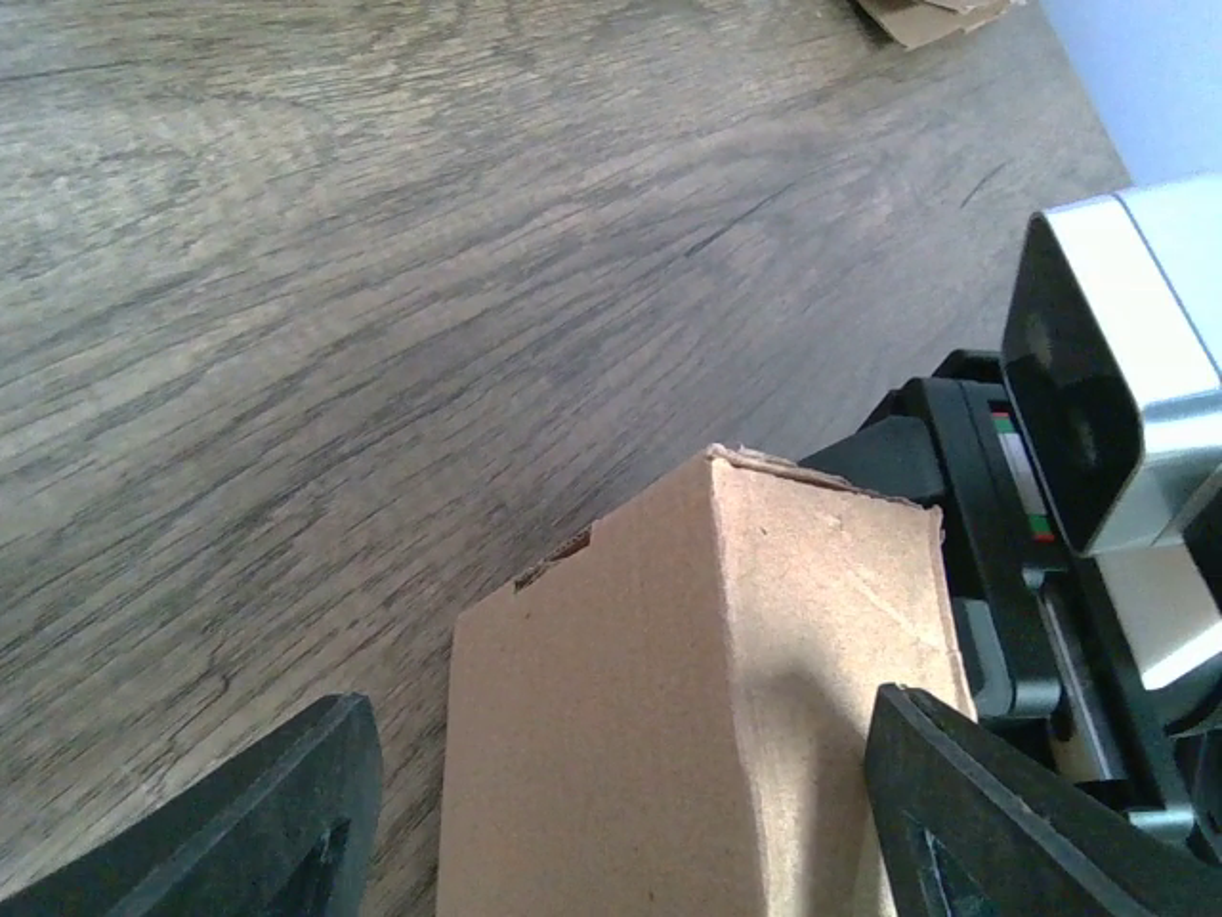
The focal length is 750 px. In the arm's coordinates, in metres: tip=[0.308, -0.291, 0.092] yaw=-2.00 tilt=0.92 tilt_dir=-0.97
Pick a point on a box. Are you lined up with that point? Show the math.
Box: at (663, 692)
Going straight down, the gripper lands at: (413, 728)
Error right in the picture ≈ 0.007 m
Error up in the picture ≈ 0.006 m
Picture right, in the arm's axes = (cos(yaw), sin(yaw)) = (cos(-2.00), sin(-2.00)) = (-0.416, -0.909)
Picture up, in the arm's axes = (-sin(yaw), cos(yaw)) = (0.909, -0.416)
Move = error right × picture right + error up × picture up = 0.007 × (-0.416, -0.909) + 0.006 × (0.909, -0.416) = (0.003, -0.009) m
New position = tip + move = (0.308, -0.291) + (0.003, -0.009) = (0.311, -0.300) m
Distance to move = √(0.003² + (-0.009)²) = 0.009 m
Lined up (within 0.02 m)? 0.009 < 0.02, so yes
